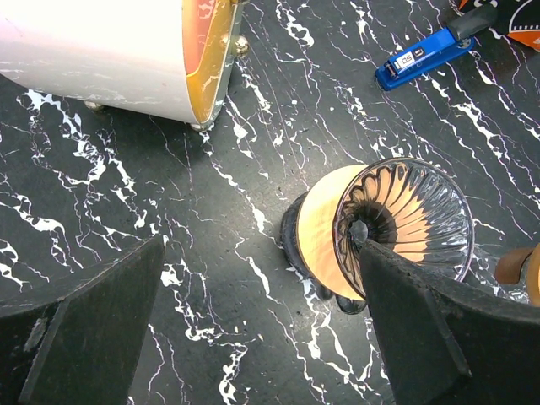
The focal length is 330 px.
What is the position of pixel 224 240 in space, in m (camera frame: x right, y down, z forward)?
(-0.046, 0.042, 0.385)

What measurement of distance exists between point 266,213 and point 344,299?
13.2 centimetres

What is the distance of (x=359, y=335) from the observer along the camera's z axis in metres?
0.383

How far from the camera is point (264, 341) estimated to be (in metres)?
0.372

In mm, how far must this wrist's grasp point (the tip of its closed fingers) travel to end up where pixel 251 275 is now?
241

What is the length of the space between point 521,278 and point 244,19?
1.397ft

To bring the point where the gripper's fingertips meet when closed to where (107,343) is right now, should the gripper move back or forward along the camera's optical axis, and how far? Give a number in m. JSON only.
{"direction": "back", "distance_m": 0.052}

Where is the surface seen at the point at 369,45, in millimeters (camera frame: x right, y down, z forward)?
(143, -215, 442)

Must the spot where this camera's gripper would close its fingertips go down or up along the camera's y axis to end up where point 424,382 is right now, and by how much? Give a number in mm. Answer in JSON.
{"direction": "down", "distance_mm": 29}

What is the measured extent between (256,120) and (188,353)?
282 mm

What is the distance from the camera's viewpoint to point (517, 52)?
0.463m

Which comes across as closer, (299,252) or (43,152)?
(299,252)

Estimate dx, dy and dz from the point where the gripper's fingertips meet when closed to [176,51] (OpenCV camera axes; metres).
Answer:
(-0.053, -0.116, 0.060)

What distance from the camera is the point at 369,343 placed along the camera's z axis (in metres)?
0.383

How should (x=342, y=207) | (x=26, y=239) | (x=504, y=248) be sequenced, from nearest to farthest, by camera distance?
(x=342, y=207)
(x=26, y=239)
(x=504, y=248)

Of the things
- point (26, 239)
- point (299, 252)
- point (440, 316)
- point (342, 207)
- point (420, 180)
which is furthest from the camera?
point (26, 239)

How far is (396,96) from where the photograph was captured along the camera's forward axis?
434mm

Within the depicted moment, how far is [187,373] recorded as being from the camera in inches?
14.14

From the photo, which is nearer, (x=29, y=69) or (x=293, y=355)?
(x=29, y=69)

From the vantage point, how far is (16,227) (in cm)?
36.4

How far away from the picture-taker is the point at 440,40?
1.311ft

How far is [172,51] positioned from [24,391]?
0.646ft

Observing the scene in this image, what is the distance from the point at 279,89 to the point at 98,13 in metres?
0.255

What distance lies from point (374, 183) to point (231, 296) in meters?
0.213

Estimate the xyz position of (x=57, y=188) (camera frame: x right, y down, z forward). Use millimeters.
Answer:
(-236, -18, 375)

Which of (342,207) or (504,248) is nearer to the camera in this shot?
(342,207)

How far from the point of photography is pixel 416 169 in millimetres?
242
